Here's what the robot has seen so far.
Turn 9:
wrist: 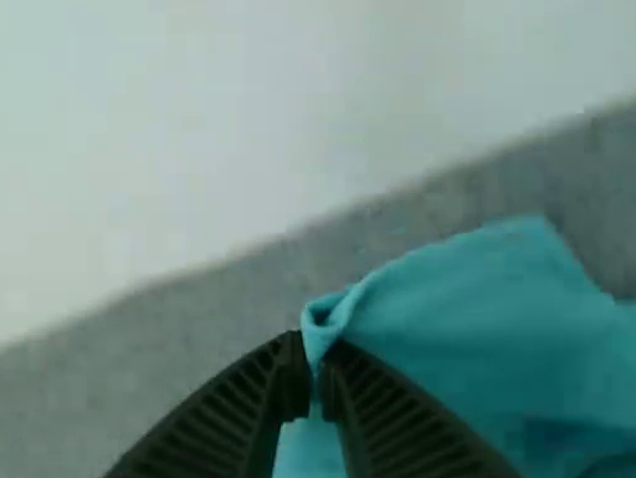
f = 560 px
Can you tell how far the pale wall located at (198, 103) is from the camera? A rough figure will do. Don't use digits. twenty-seven centimetres
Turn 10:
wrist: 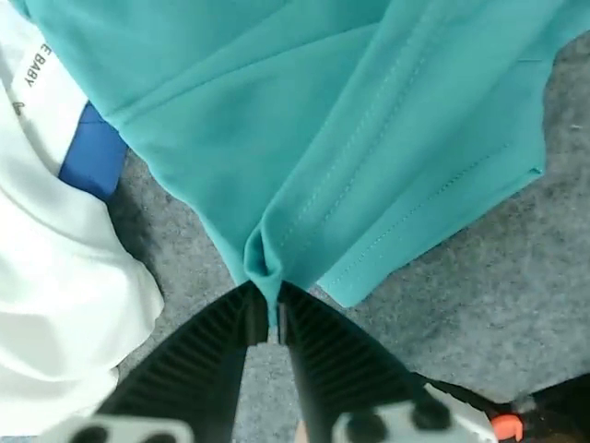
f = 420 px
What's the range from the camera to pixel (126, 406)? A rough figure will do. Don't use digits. eight centimetres
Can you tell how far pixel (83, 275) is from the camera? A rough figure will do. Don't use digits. sixteen centimetres
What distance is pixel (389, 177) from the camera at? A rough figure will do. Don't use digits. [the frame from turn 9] thirty-three centimetres
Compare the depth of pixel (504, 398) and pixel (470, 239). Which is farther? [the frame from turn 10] pixel (504, 398)
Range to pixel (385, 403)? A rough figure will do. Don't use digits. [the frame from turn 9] ten centimetres
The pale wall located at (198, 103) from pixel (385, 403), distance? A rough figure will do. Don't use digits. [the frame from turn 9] twenty centimetres
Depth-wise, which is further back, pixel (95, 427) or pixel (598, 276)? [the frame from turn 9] pixel (95, 427)
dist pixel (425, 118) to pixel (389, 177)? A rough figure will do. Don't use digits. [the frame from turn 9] four centimetres
